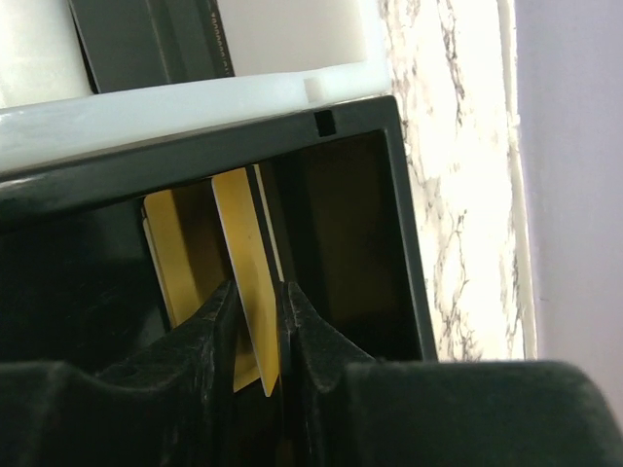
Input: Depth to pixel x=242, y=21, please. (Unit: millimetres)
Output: 163 millimetres
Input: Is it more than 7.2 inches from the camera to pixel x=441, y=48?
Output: yes
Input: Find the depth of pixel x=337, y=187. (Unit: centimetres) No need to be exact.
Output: 16 centimetres
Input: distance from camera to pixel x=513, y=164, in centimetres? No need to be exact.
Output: 38 centimetres
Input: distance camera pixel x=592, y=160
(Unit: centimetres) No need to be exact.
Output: 37 centimetres
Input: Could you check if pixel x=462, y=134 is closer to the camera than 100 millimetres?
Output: no
